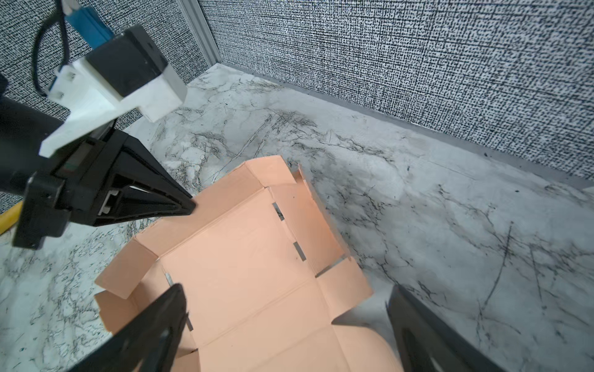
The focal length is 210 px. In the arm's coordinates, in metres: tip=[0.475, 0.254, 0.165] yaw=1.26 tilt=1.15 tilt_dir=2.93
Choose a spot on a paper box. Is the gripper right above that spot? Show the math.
Paper box: at (244, 264)
Going straight down, the gripper lands at: (318, 331)
Error right in the image ≈ -0.068 m
Error up in the image ≈ 0.051 m
Image right, in the arm's axes = (cos(yaw), sin(yaw)) = (cos(1.26), sin(1.26)) = (0.306, 0.952)
Image up, in the arm's axes = (-sin(yaw), cos(yaw)) = (-0.952, 0.306)
Move = error right × image right + error up × image up = -0.068 × (0.306, 0.952) + 0.051 × (-0.952, 0.306) = (-0.069, -0.049) m
Goal = tip + move = (0.475, 0.254) + (-0.069, -0.049) = (0.406, 0.205) m
Length of the move = √((-0.069)² + (-0.049)²) = 0.085 m
Lined up (within 0.02 m)? 0.085 ≥ 0.02, so no
